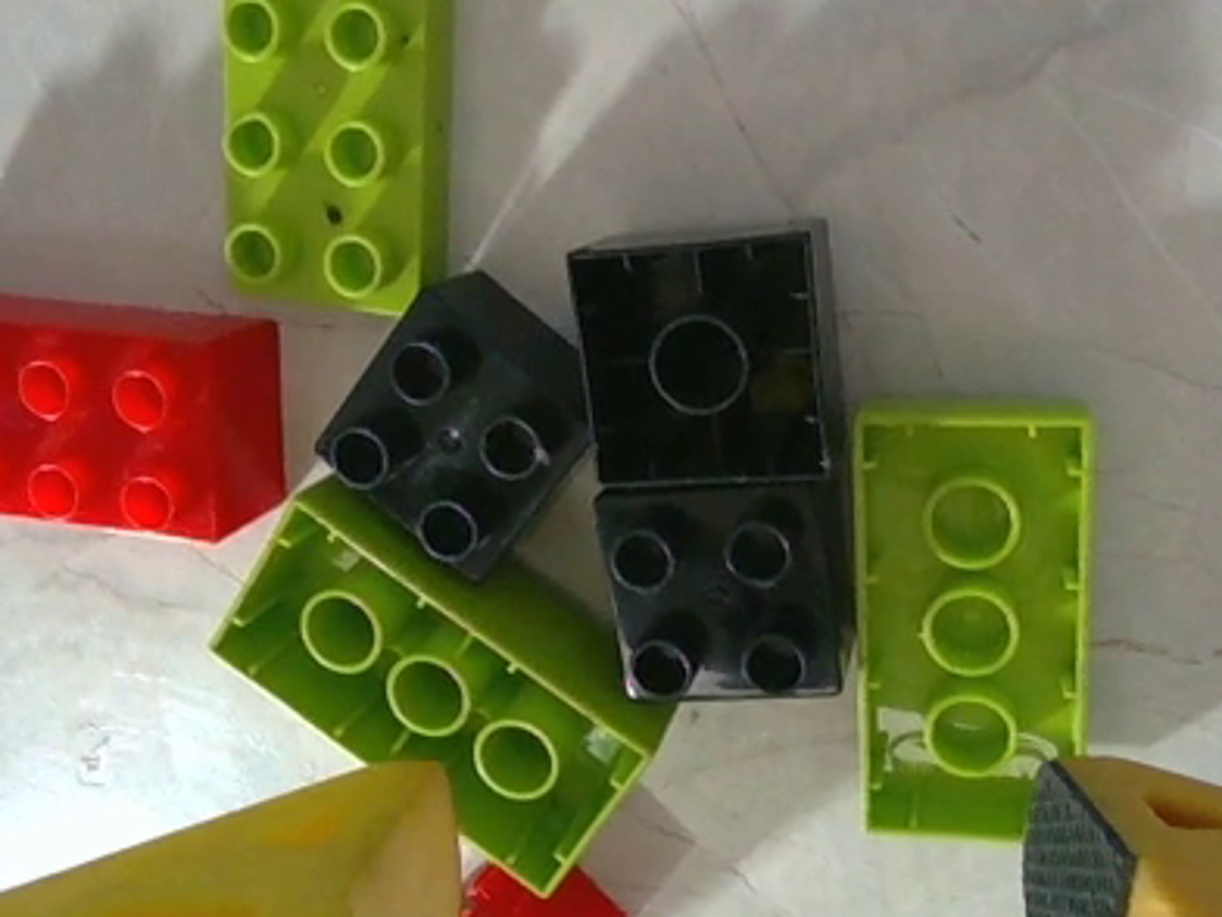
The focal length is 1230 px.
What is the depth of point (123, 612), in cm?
21.5
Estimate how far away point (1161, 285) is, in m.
0.167
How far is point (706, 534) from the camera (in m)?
0.166
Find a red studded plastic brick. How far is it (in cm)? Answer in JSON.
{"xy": [104, 416], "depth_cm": 18.2}
